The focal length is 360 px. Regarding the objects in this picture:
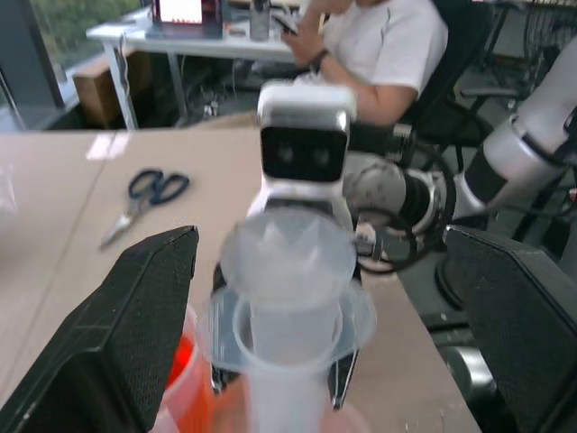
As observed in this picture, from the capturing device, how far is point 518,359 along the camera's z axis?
0.07 m

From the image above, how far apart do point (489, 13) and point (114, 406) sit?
116.3 centimetres

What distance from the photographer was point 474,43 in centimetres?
95.5

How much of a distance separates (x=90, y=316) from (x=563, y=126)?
0.33m

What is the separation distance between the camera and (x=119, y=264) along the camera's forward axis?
7.2cm

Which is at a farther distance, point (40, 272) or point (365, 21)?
point (365, 21)

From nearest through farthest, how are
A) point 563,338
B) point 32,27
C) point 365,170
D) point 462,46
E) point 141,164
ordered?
1. point 563,338
2. point 365,170
3. point 141,164
4. point 462,46
5. point 32,27

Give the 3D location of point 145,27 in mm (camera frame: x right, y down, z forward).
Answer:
(-596, -789, 1456)

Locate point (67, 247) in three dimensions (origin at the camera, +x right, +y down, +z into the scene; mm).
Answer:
(-266, 36, 420)

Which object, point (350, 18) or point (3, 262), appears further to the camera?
point (350, 18)

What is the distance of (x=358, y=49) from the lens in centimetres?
101.8

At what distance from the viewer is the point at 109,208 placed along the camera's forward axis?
480 mm

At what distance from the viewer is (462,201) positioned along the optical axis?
1.144 ft

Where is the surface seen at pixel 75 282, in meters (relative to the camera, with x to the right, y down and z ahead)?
(-0.233, 0.071, 0.382)

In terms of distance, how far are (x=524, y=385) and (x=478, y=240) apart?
0.108 ft

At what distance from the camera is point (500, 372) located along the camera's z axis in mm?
77

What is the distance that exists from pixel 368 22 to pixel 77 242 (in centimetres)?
94.4

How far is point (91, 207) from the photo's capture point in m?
0.48

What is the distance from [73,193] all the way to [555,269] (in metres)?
0.56

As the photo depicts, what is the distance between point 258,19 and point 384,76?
28.58 inches

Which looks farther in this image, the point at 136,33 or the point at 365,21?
the point at 136,33

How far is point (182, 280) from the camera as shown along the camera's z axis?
0.09 meters

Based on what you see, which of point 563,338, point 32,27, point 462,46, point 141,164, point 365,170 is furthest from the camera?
point 32,27
